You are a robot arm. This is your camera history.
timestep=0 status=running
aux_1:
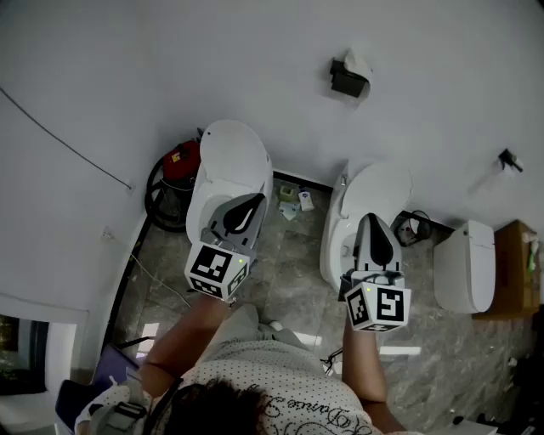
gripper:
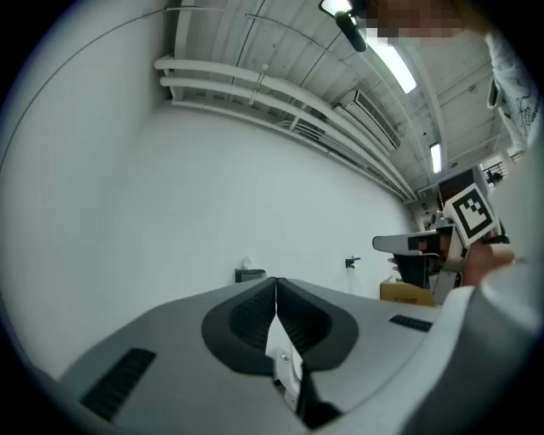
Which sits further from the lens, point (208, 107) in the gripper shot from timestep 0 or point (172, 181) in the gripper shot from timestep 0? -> point (208, 107) in the gripper shot from timestep 0
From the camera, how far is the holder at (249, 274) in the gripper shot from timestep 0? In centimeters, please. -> 71.4cm
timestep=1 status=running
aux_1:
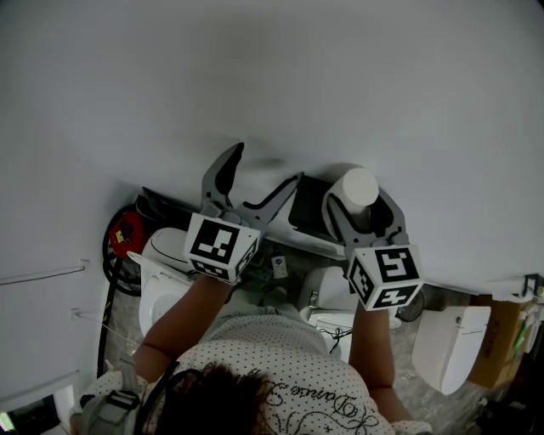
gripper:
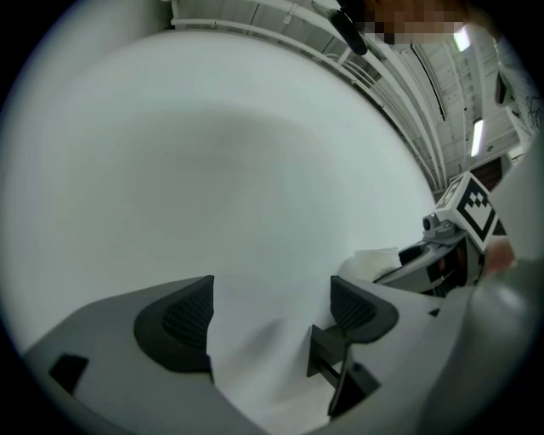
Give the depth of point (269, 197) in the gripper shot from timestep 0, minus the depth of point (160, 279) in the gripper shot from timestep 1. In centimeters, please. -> 95.4cm
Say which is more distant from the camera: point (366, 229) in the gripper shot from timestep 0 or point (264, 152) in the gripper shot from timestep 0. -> point (366, 229) in the gripper shot from timestep 0
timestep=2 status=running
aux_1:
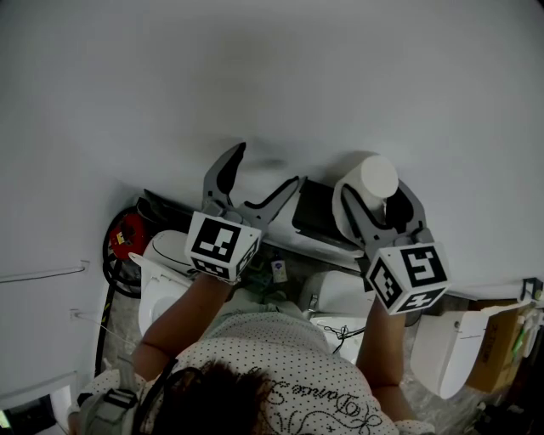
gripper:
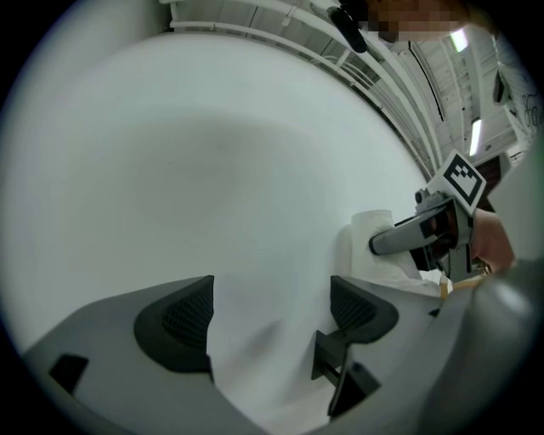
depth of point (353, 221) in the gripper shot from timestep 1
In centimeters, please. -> 20.7cm
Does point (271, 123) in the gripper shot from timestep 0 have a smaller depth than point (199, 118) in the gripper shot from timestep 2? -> no
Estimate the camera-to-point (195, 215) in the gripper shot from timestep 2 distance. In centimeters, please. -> 11.9cm
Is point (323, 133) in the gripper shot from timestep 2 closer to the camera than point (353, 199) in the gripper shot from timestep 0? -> yes
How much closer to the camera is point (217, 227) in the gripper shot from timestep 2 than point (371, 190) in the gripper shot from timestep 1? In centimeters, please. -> 13.4cm
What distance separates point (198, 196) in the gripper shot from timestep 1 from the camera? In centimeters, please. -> 12.4cm
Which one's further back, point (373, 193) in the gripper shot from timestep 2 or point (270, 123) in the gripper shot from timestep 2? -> point (373, 193) in the gripper shot from timestep 2
